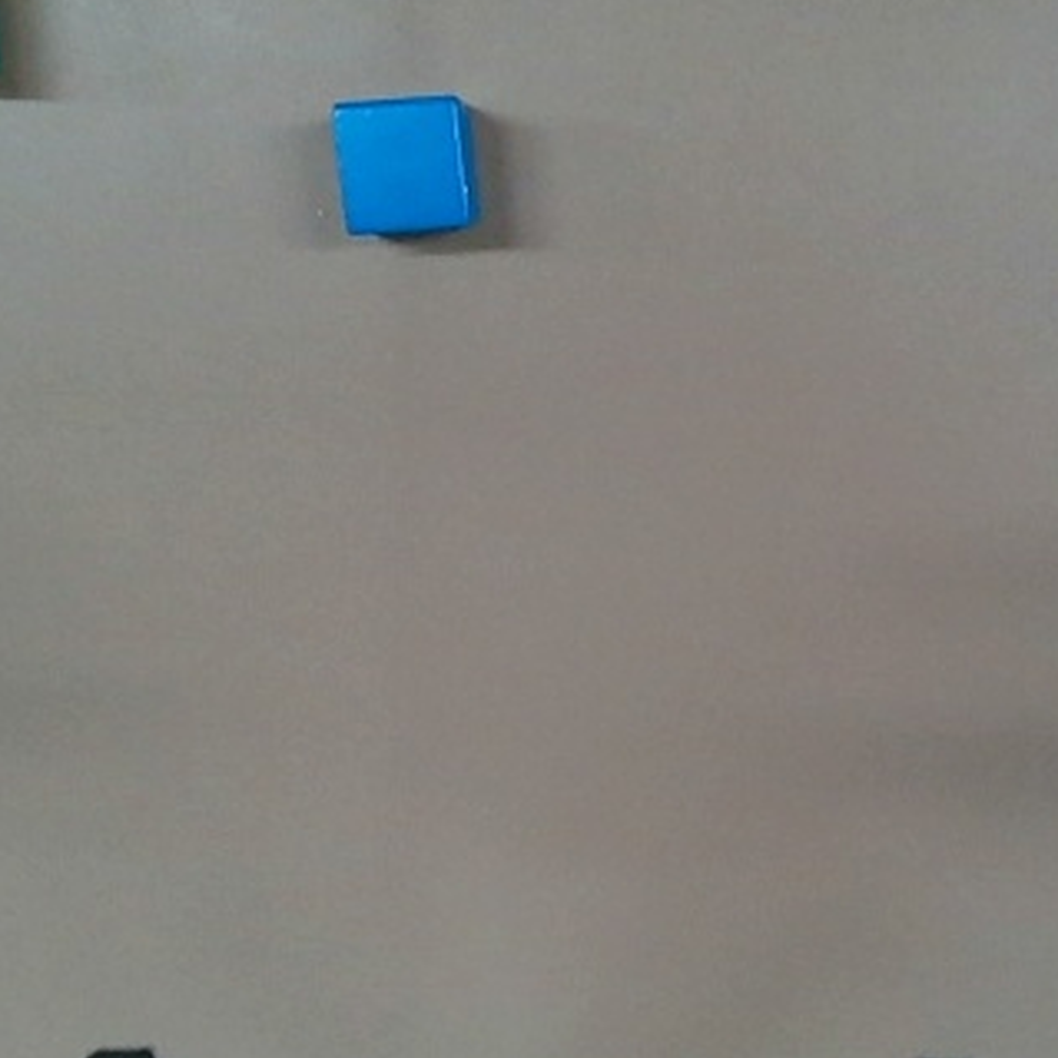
**Question:** Need depth of the blue block at column 409, row 160 from the camera. (in cm)
**Answer:** 50.5 centimetres

**Question:** Is the blue block at column 409, row 160's width under 7 centimetres?
**Answer:** yes

